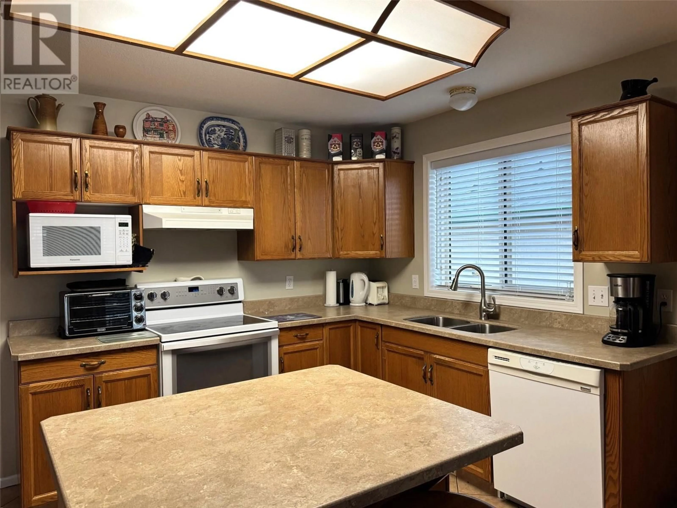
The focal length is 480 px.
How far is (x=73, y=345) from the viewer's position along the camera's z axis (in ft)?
8.76

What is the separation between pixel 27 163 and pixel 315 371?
209cm

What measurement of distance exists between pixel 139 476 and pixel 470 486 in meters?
2.33

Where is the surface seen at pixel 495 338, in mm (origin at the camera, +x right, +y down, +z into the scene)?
(868, 470, 2658)

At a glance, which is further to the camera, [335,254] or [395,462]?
[335,254]

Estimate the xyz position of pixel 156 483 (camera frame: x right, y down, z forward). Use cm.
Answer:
(-40, 50, 105)

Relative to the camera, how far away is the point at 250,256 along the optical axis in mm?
3629

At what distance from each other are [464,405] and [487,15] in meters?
2.09

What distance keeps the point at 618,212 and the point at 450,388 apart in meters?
1.38

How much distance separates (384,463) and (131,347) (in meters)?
2.10

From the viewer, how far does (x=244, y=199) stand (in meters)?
3.52

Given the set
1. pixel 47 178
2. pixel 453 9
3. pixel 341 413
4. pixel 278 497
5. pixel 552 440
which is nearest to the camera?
pixel 278 497

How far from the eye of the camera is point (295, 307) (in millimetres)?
4086

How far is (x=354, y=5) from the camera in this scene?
1722mm

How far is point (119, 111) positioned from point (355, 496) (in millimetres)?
3136

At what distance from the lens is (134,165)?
3078mm

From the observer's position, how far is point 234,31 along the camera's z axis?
1.90 meters

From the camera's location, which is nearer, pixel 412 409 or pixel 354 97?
pixel 412 409

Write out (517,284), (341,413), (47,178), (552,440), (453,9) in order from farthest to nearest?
(517,284) > (47,178) > (552,440) > (453,9) > (341,413)

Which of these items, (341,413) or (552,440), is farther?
(552,440)

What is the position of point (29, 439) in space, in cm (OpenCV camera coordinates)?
(-164, 98, 255)

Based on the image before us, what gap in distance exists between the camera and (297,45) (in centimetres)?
206

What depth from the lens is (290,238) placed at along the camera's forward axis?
12.3ft
